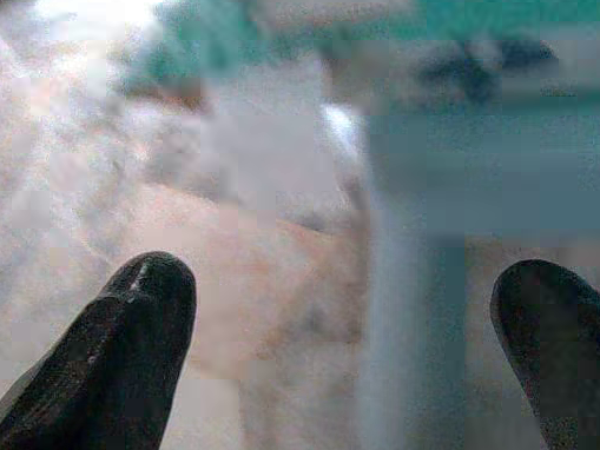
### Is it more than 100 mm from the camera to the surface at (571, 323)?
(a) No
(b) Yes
(a) No

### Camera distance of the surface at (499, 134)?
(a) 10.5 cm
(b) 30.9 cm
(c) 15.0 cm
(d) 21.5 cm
(c) 15.0 cm

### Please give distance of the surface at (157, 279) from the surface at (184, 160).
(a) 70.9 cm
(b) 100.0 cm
(a) 70.9 cm

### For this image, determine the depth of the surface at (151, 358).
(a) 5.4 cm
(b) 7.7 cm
(b) 7.7 cm

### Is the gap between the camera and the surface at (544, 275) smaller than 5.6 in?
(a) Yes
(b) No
(a) Yes

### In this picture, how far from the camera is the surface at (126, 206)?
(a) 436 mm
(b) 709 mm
(b) 709 mm

